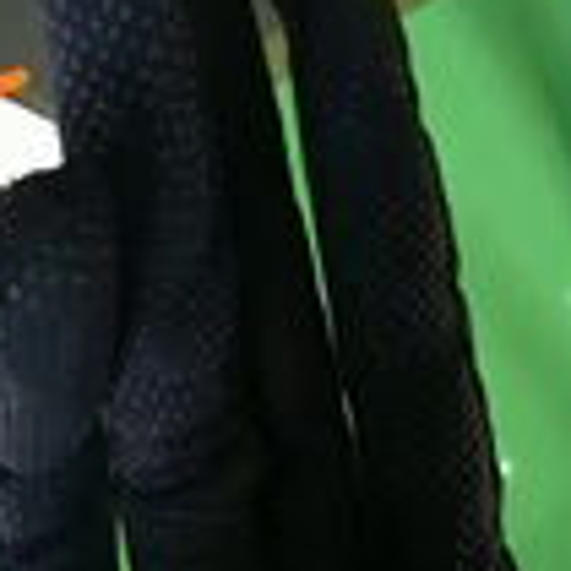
### How far back from the lens is the spot at (508,220) in cm?
Roughly 130 centimeters.

### Estimate the camera's range to the spot at (497,225). (in cm)
That's 129 centimeters.

### distance from camera to the spot at (503,263) in cm?
Around 130 centimeters.

### what is distance between the spot at (557,67) and the spot at (481,193)
(in cm)
Approximately 24 centimeters.

### Tell me the distance between the camera and the spot at (557,67). (in cm)
132 centimeters.

### Estimate the distance from the camera to the spot at (535,247). (in cm)
The spot at (535,247) sits about 132 centimeters away.

### What's the camera's distance to the spot at (454,2) in cm?
About 125 centimeters from the camera.

### What distance is the spot at (481,193) from the camera at in cm?
Around 128 centimeters.

